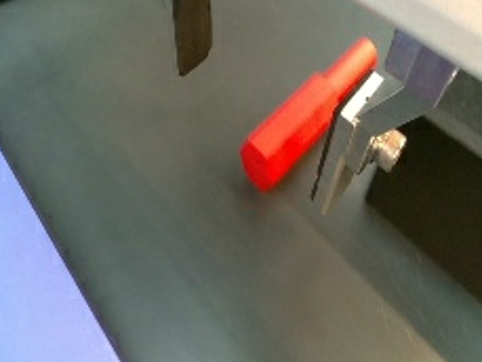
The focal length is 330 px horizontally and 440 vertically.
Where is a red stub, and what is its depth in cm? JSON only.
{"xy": [293, 129], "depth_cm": 15.9}
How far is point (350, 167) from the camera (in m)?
0.115
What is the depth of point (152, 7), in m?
0.247
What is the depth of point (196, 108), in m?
0.195
